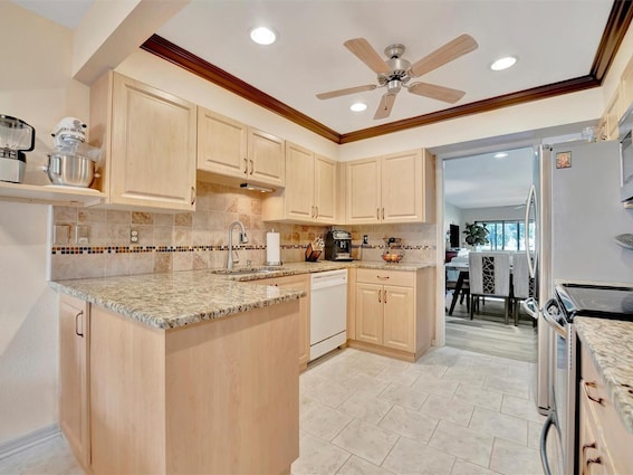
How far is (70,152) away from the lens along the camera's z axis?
5.47ft

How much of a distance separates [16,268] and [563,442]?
2777mm

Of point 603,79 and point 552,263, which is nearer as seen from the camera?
point 552,263

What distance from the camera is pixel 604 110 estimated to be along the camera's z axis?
2.44 m

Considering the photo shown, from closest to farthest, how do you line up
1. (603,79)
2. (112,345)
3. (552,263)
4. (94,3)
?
(112,345), (94,3), (552,263), (603,79)

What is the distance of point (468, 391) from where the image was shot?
2427 mm

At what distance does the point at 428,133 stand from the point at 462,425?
263cm

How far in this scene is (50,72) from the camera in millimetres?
1822

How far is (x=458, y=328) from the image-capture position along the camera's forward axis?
4.22 metres

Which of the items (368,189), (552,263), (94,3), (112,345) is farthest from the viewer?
(368,189)

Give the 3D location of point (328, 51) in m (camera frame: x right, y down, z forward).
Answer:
(0.08, -1.27, 2.15)

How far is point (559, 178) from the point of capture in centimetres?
203

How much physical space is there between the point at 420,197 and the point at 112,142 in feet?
8.76

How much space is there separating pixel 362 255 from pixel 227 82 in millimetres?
2472

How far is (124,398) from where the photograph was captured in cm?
118

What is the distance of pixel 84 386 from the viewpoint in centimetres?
143

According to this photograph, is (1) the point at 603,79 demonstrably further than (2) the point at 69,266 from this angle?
Yes

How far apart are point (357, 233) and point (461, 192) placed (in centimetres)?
469

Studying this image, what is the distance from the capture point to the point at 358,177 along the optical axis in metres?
3.70

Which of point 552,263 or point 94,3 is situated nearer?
point 94,3

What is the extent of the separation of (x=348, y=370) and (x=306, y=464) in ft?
4.01

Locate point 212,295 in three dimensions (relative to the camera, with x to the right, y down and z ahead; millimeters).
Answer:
(-459, 257, 1385)

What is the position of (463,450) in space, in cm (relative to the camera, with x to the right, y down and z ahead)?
(81, 117, 174)
